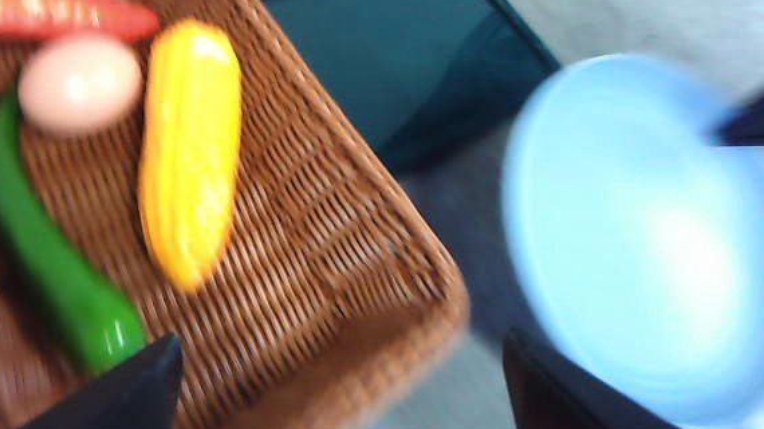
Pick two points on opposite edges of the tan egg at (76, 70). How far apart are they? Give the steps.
Real size: about 4.8 cm
Edges: (69, 35), (89, 132)
Apparent size = sqrt((89 - 69)^2 + (132 - 35)^2) = 99 px
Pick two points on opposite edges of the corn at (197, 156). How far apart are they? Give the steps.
Real size: about 4.4 cm
Edges: (142, 151), (237, 160)
Apparent size = sqrt((237 - 142)^2 + (160 - 151)^2) = 95 px
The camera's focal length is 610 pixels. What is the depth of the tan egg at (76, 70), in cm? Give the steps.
Distance from the camera = focal length * real size / apparent size = 610 * 4.8 / 99 = 29.6 cm
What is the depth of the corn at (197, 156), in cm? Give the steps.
Distance from the camera = focal length * real size / apparent size = 610 * 4.4 / 95 = 28.3 cm
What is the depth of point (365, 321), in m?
0.305
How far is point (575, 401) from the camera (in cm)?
9.1
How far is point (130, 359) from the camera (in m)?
0.108
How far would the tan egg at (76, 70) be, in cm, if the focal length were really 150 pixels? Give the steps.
Distance from the camera = focal length * real size / apparent size = 150 * 4.8 / 99 = 7.3 cm
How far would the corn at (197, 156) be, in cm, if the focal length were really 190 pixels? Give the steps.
Distance from the camera = focal length * real size / apparent size = 190 * 4.4 / 95 = 8.8 cm
